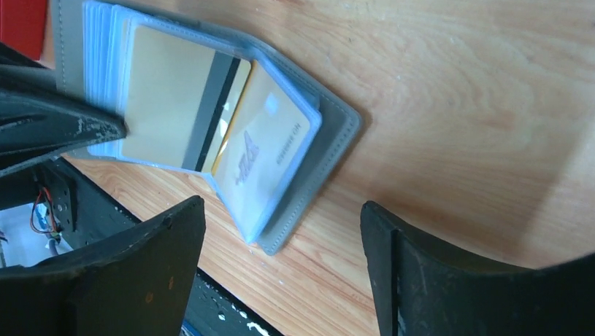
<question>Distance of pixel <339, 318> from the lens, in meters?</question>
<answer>around 0.179 meters</answer>
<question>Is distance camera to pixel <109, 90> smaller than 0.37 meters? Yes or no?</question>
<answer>yes</answer>
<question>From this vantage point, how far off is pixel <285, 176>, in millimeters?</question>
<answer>around 153 millimeters</answer>
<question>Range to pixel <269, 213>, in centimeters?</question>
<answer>around 17.0 centimeters</answer>
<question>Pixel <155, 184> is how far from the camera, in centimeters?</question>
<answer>around 25.9 centimeters</answer>
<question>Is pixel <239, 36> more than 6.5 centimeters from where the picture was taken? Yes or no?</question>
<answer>yes</answer>
